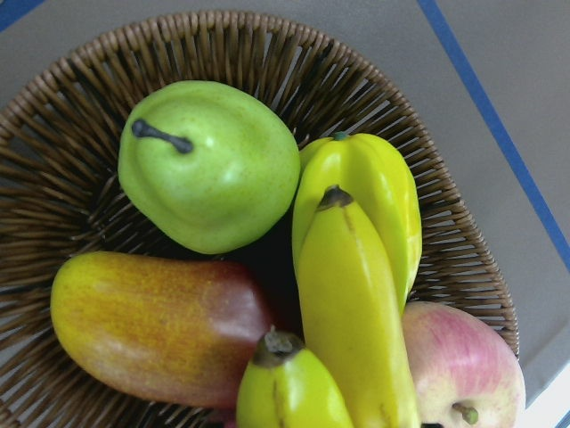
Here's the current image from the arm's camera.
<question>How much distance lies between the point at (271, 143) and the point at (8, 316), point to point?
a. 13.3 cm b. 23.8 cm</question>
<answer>a</answer>
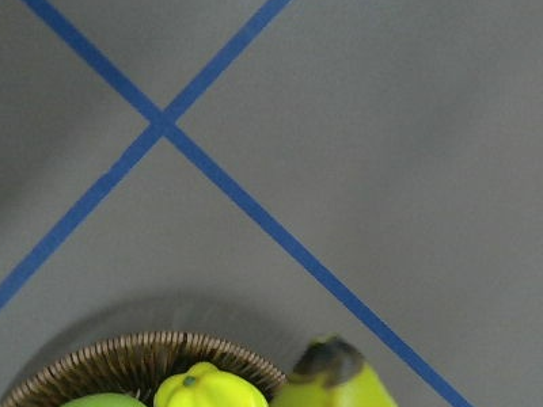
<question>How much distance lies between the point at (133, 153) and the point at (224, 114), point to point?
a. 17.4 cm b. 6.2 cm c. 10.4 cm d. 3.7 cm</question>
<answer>b</answer>
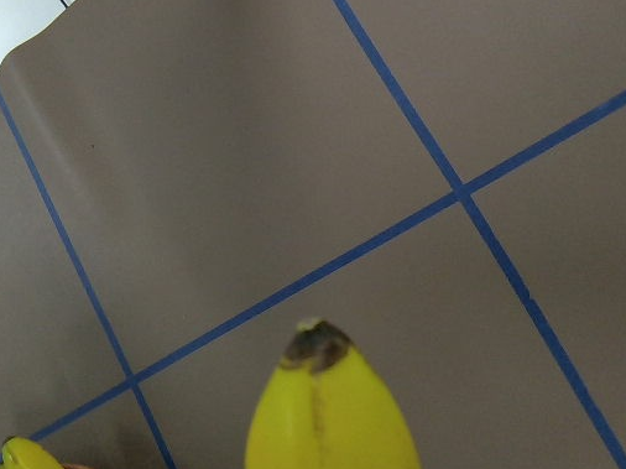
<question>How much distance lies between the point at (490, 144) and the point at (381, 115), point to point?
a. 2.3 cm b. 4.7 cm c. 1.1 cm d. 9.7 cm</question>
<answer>d</answer>
